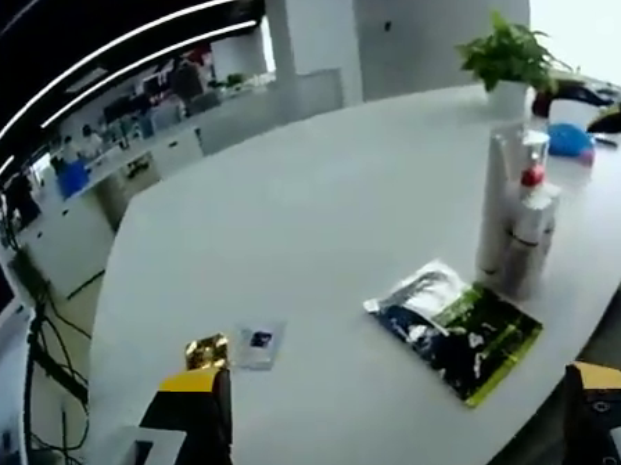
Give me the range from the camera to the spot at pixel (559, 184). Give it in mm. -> 394mm
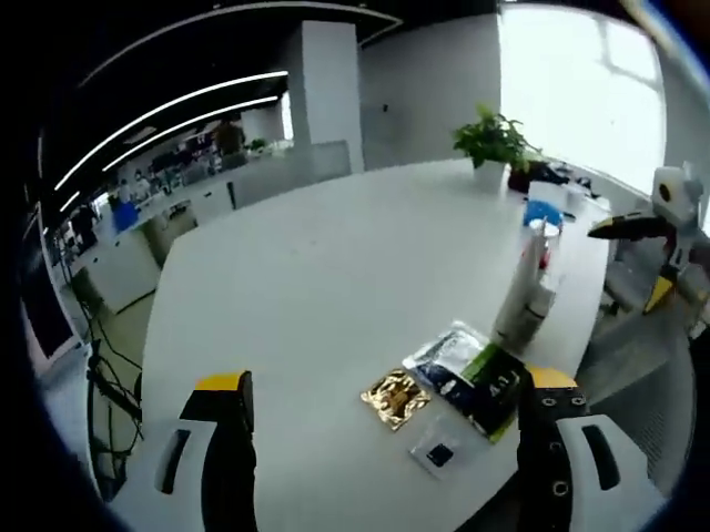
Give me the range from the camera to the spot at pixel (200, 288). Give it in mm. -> 440mm
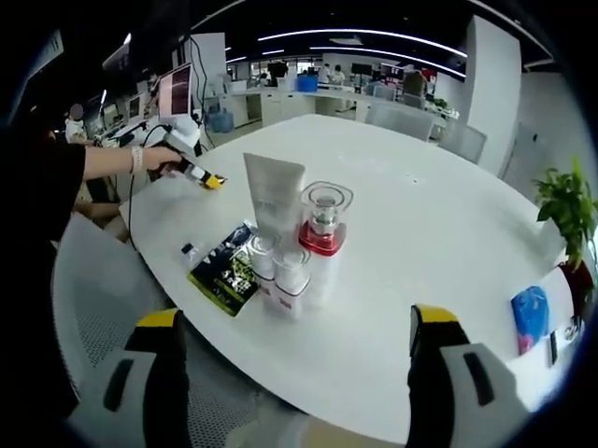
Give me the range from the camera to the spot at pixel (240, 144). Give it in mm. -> 701mm
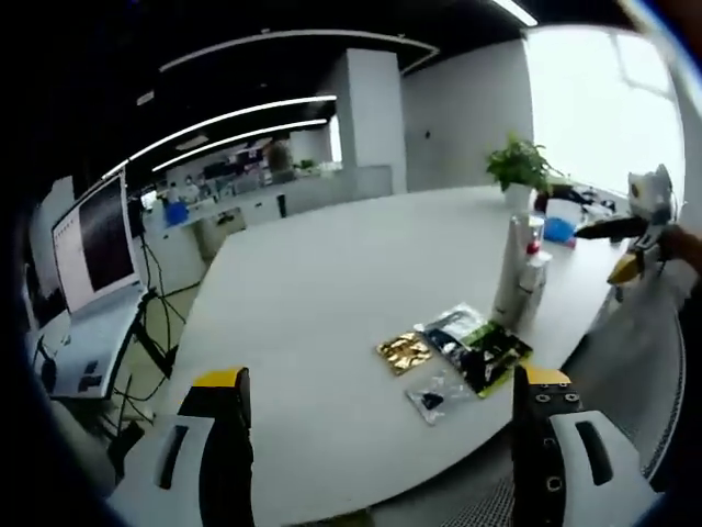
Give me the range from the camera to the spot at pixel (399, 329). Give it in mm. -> 356mm
